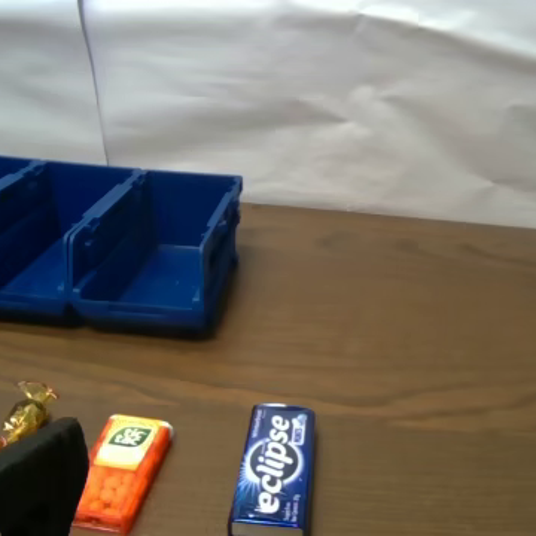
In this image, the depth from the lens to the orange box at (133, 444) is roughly 274 millimetres.
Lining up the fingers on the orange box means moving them 108 millimetres left and 141 millimetres down.
